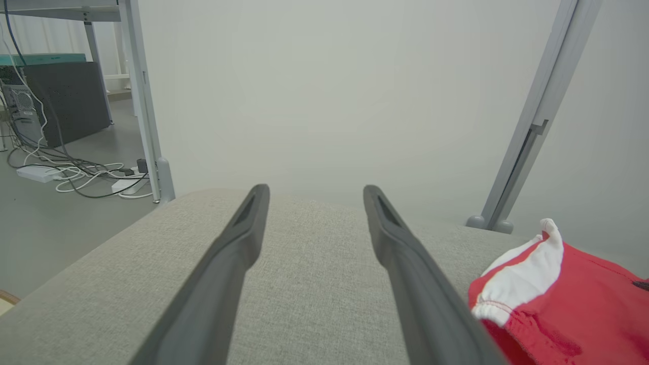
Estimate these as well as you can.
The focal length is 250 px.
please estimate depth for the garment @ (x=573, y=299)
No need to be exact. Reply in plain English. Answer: About 25 centimetres.
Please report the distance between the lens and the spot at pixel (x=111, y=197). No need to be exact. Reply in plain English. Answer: Looks like 104 centimetres.
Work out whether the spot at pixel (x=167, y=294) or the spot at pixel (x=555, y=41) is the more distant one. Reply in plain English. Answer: The spot at pixel (x=555, y=41) is further away.
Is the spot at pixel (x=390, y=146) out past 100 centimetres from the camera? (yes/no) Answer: No
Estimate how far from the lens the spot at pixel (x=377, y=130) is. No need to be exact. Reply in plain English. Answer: About 63 centimetres from the camera.
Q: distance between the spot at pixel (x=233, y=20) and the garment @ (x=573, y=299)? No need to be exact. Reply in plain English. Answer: About 79 centimetres, straight-line.
